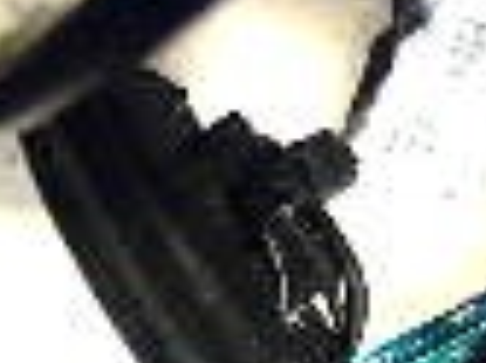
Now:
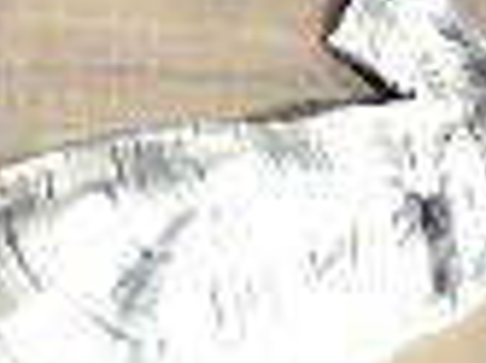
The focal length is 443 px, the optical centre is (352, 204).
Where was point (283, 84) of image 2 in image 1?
out of view
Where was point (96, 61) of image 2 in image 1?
out of view
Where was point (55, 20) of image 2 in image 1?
out of view
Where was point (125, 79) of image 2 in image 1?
out of view
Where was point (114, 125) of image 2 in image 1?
out of view
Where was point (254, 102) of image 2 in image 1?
out of view
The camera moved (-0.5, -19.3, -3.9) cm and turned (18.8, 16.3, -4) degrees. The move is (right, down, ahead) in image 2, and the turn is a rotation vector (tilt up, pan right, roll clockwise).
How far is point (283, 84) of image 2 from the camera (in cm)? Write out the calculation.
In image 1: out of view, so can't triangulate
Depth by eye: about 24.9 cm
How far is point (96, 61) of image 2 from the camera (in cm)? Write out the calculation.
In image 1: out of view, so can't triangulate
Depth by eye: about 18.5 cm
